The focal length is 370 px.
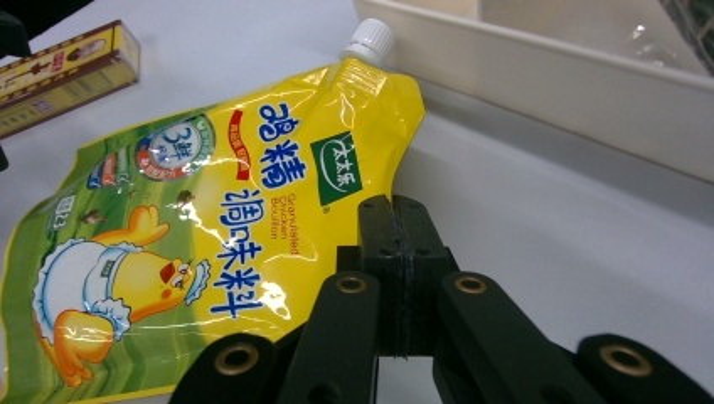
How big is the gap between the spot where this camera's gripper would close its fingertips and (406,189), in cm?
5.8

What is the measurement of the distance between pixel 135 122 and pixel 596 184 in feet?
0.871

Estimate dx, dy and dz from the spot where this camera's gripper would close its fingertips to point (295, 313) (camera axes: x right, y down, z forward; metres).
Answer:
(-0.029, 0.029, 0.011)

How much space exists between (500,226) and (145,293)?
0.145 m

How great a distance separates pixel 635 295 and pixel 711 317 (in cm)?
2.0

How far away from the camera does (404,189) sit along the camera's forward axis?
16.7cm

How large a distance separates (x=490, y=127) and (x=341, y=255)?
0.383ft

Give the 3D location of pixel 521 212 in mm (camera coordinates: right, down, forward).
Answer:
(67, 4, 147)

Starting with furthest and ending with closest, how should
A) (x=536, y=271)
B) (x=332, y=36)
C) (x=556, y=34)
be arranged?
(x=332, y=36) > (x=556, y=34) > (x=536, y=271)

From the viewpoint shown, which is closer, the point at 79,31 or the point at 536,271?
the point at 536,271

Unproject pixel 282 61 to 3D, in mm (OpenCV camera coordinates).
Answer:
(-48, -93, 239)

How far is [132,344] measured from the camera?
14.1 cm

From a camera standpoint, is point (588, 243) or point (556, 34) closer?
point (588, 243)

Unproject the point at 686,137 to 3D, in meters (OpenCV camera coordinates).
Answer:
(0.118, -0.023, 0.129)

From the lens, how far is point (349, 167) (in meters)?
0.154

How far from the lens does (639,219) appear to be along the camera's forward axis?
13.5 cm

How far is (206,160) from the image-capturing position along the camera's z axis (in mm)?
177

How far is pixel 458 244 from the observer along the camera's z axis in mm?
147

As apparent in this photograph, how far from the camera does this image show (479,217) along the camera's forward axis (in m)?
0.151

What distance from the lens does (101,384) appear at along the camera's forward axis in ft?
0.457

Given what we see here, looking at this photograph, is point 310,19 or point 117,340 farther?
point 310,19

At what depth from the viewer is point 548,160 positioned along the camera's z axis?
157mm

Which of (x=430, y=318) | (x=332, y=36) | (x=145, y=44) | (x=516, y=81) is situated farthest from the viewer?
(x=145, y=44)

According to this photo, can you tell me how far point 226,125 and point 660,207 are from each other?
0.189m

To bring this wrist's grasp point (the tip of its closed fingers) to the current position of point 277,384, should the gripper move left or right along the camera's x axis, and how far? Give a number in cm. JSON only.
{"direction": "left", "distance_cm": 2.1}

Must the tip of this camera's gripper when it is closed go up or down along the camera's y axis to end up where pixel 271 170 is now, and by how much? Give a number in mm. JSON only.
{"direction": "up", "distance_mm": 23}

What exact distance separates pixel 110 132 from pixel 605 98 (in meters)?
0.279
